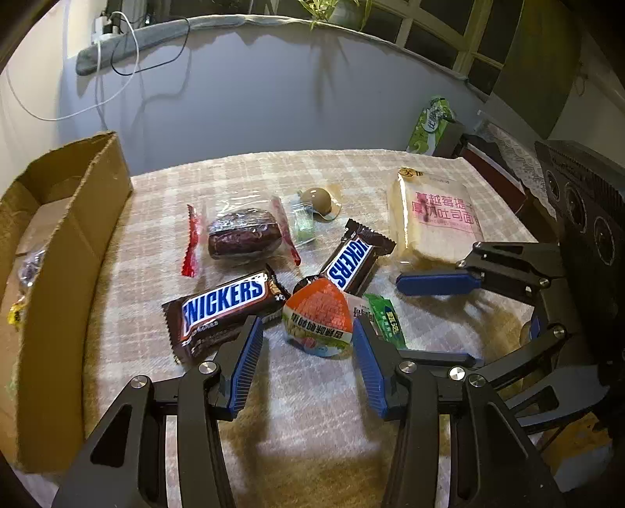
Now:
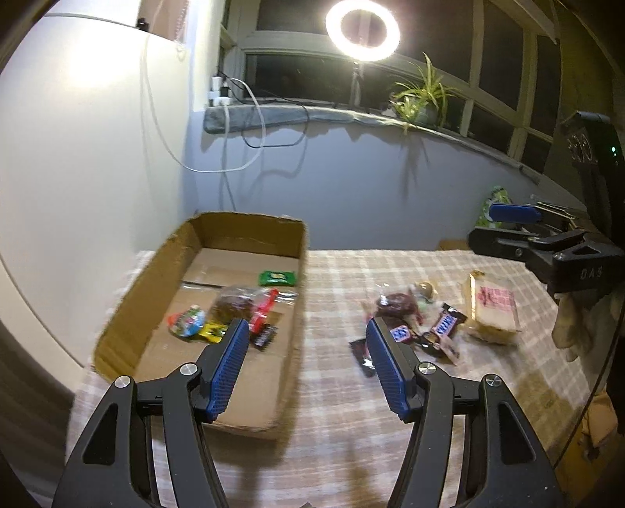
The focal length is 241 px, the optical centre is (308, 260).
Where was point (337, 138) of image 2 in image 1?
[227, 45]
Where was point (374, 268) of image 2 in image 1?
[235, 177]
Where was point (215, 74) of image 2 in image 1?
[99, 14]
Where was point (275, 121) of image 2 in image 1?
[152, 41]
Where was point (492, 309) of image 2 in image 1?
[440, 229]
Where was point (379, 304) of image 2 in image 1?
[209, 232]
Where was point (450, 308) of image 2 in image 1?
[362, 228]
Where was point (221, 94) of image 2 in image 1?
[104, 32]
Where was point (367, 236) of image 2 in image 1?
hidden
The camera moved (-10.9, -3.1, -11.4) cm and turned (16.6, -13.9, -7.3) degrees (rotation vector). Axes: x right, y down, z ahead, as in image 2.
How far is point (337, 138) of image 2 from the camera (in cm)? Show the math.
Same point in image 1: (227, 45)
Lens distortion: too large to triangulate
Estimated depth ~ 64.7 cm
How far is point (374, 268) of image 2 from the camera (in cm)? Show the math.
Same point in image 1: (235, 177)
Lens distortion: too large to triangulate
Estimated depth ~ 35.7 cm
